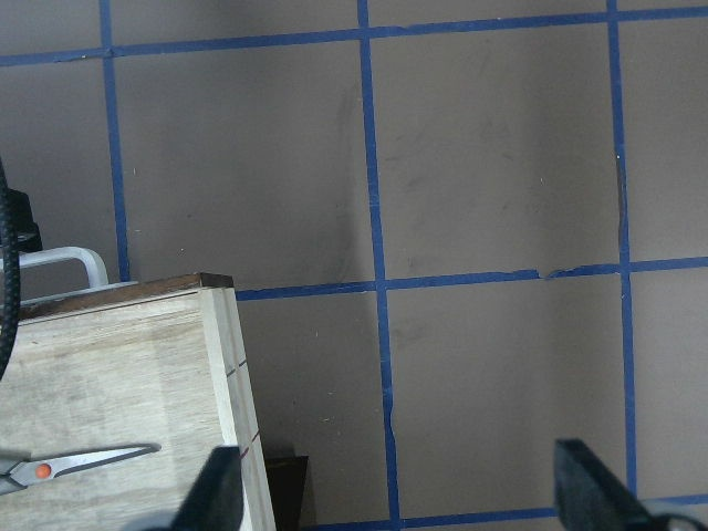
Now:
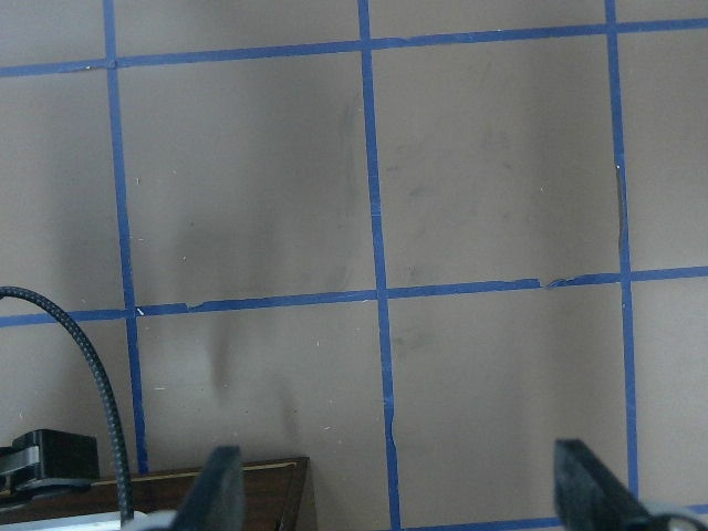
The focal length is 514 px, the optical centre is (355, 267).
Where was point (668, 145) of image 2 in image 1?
[669, 135]
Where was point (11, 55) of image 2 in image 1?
[6, 45]
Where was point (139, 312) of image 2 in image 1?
hidden
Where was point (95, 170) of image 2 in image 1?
[91, 161]
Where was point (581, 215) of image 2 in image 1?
[581, 205]
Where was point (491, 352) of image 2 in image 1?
[490, 343]
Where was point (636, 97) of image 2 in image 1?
[637, 87]
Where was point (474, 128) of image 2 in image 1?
[473, 118]
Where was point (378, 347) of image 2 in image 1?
[377, 339]
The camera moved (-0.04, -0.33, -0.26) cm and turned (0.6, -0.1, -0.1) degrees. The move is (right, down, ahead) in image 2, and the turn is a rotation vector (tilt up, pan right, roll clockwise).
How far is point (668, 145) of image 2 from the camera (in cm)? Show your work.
In image 1: (669, 135)
Lens distortion: small
Without the rotation = (669, 135) rotated by (-0.6, 0.1, 0.1) degrees = (670, 141)
Parallax in y = 141 - 145 = -4 px, too small to triangulate
Estimated depth ≈ 49.6 cm
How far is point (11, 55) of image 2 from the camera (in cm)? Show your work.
In image 1: (6, 45)
Lens distortion: small
Without the rotation = (6, 45) rotated by (-0.6, 0.1, 0.1) degrees = (9, 51)
Parallax in y = 51 - 55 = -4 px, too small to triangulate
Estimated depth ≈ 48.4 cm
